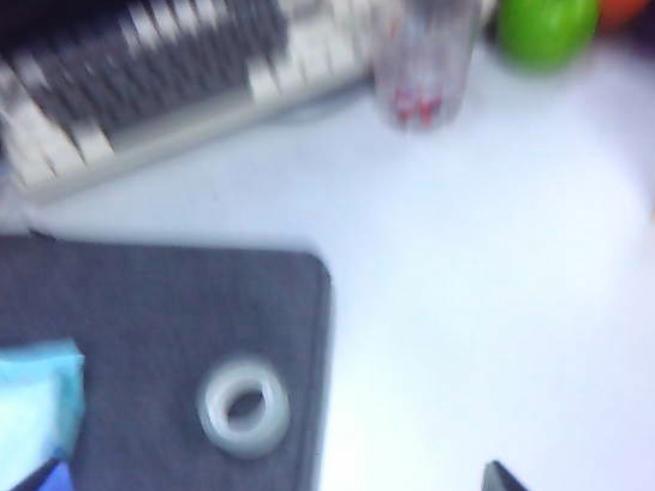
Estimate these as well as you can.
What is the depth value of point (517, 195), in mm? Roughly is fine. Looks like 408 mm.
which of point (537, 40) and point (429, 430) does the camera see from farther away Point (537, 40), it's more distant.
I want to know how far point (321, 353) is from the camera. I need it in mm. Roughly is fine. About 331 mm.
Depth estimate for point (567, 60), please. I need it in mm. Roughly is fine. I'd estimate 487 mm.
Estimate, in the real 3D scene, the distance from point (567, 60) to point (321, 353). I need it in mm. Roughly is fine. Somewhere around 352 mm.
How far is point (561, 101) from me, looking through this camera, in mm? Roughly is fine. Roughly 460 mm.
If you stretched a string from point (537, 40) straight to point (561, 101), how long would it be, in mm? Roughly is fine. Estimated: 54 mm.
